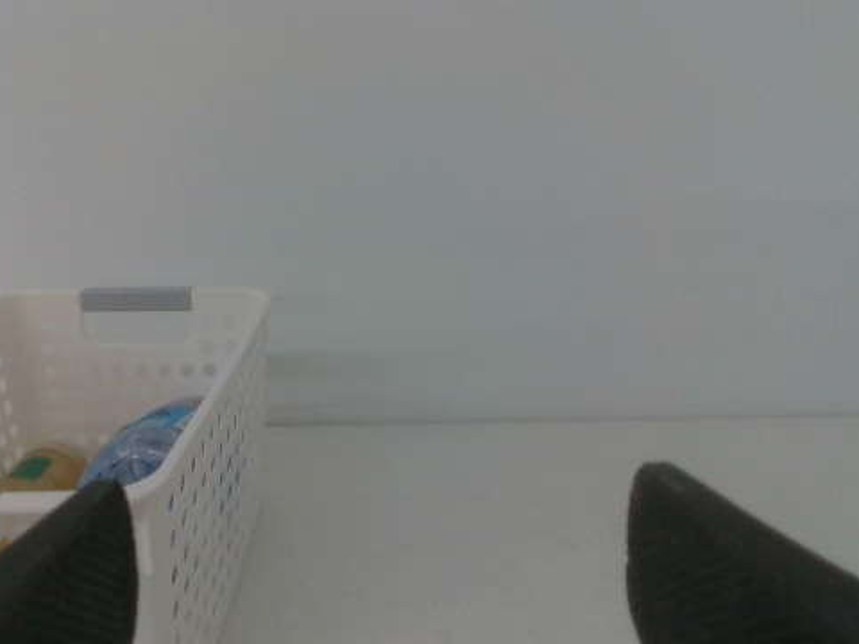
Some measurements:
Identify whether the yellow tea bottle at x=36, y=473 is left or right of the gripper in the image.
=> Should be left.
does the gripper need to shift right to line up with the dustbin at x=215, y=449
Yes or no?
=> No
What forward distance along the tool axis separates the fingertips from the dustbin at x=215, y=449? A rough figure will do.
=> The dustbin at x=215, y=449: 23 centimeters.
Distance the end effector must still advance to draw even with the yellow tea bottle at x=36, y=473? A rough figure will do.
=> 33 centimeters ahead.
